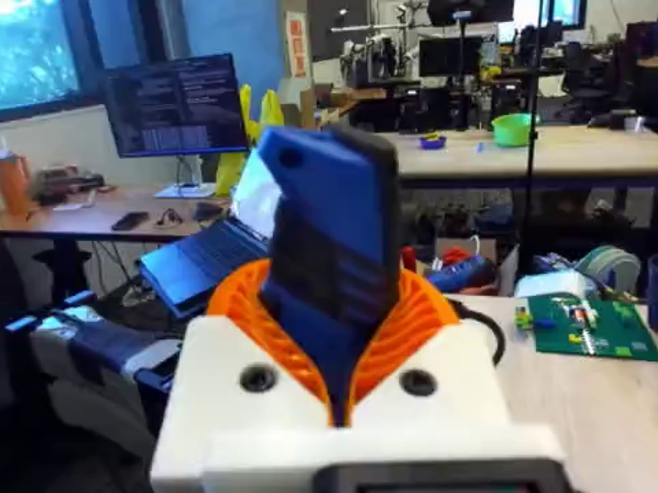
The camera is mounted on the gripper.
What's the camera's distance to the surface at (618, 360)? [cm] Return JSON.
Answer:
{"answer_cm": 68.5}
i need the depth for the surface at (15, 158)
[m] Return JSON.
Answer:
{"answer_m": 1.973}
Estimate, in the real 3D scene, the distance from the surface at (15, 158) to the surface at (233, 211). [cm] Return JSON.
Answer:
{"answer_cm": 121.7}
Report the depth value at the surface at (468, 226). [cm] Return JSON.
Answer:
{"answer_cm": 282.7}
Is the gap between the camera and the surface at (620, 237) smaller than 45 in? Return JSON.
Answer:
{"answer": false}
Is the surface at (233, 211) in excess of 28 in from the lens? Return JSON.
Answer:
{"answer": true}
